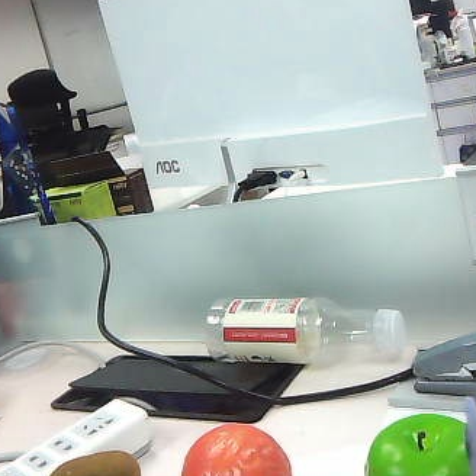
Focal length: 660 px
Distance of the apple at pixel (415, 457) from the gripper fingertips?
32.5cm.

